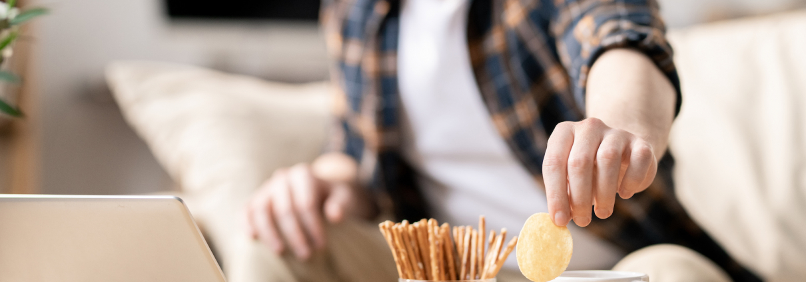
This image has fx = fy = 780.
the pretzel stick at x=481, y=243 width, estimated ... 0.5 centimetres
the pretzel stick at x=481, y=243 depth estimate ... 63.9 centimetres
